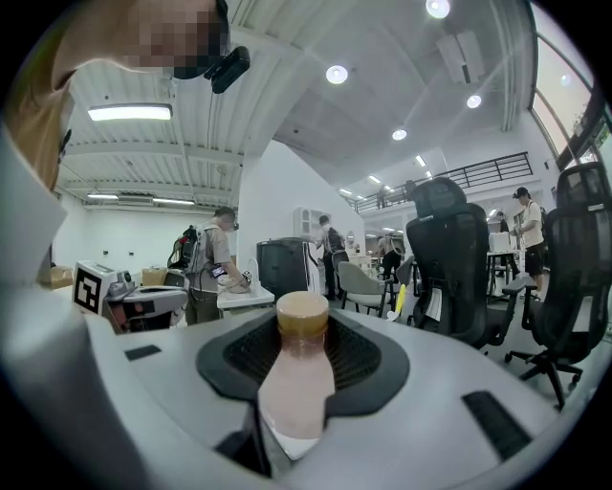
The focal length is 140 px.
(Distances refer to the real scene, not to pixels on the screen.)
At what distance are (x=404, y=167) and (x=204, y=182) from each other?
277.86 inches

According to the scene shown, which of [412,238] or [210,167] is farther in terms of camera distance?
[210,167]

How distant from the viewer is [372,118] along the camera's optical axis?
3615 millimetres

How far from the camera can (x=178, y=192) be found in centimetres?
295.1

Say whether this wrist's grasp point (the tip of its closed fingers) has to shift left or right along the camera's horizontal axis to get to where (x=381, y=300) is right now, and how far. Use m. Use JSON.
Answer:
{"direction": "right", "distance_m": 0.626}

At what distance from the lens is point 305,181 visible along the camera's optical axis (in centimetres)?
334.5

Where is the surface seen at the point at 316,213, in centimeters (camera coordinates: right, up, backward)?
(24.1, 63.4, -331.5)

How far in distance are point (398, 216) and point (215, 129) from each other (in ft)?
18.902

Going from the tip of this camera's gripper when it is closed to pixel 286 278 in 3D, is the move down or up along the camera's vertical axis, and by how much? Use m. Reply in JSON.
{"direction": "down", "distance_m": 0.379}

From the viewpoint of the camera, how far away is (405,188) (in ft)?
15.282

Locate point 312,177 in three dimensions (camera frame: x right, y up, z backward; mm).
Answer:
(167, 1624, -3511)

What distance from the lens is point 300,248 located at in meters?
1.723

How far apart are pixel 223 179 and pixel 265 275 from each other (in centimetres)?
273.3

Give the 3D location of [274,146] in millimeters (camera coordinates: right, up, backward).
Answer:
(-708, 2172, -2956)

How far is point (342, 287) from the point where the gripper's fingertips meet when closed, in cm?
131.8

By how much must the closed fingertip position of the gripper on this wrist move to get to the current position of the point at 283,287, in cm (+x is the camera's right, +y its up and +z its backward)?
(-24.6, -47.7, -149.2)

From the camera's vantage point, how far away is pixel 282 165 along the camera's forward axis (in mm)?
3014

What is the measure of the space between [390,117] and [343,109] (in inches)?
60.73

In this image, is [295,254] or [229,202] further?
[229,202]

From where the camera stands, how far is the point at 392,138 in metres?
4.178

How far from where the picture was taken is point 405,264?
1.366 meters

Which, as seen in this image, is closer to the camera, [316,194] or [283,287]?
[283,287]

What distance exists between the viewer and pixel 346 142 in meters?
4.949

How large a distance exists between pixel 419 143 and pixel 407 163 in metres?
1.026

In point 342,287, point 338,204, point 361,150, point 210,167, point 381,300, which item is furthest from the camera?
point 361,150

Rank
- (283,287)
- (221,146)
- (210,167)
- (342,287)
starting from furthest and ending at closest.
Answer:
(210,167) → (221,146) → (283,287) → (342,287)

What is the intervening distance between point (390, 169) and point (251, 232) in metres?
6.398
